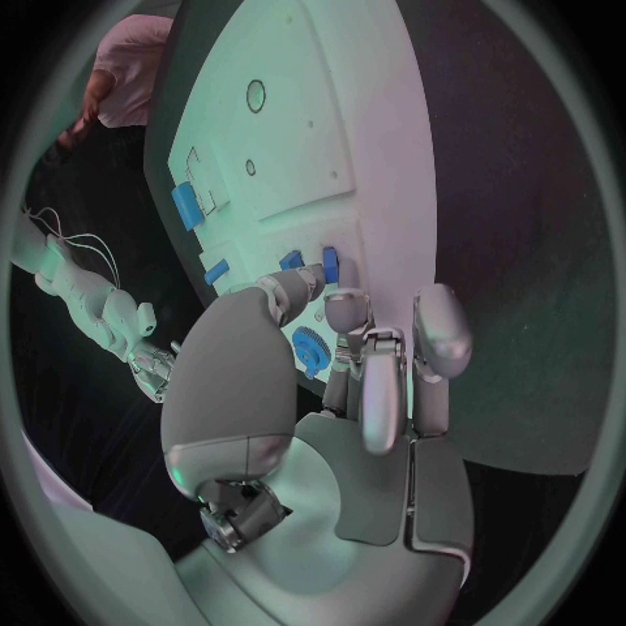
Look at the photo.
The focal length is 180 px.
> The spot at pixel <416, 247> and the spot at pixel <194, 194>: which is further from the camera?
the spot at pixel <194, 194>
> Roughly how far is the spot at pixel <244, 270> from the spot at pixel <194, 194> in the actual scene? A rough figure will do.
about 12 cm
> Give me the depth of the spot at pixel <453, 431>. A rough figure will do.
about 18 cm
